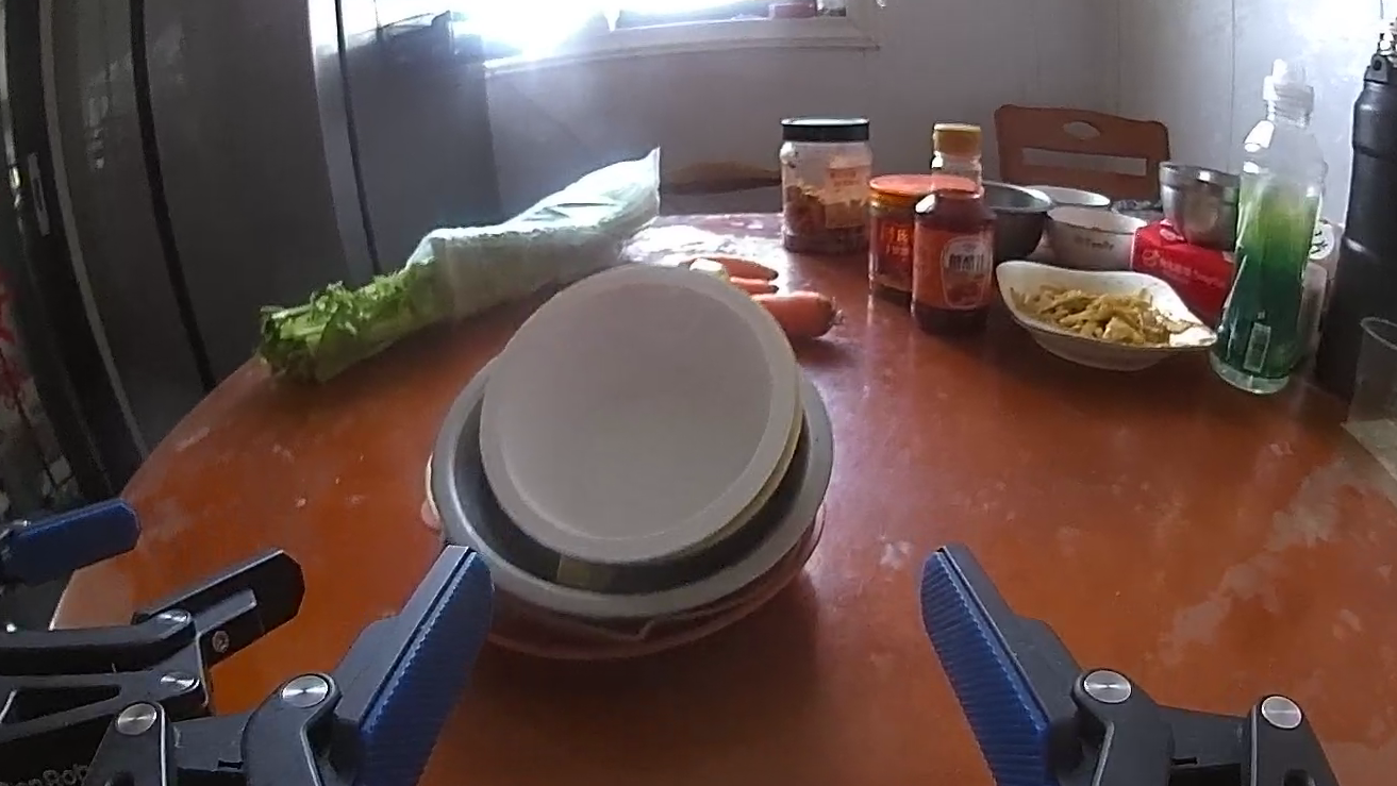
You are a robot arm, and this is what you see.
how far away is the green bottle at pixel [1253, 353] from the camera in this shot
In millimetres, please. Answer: 343 millimetres.
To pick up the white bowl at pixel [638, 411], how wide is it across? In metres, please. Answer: 0.109 metres.
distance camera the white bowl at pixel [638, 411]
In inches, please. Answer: 9.1 inches.
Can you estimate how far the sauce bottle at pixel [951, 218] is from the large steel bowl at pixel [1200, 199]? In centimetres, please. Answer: 24.0 centimetres.
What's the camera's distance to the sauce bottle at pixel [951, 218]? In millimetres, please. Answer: 436 millimetres.
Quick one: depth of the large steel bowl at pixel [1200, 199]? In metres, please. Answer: 0.423 metres.
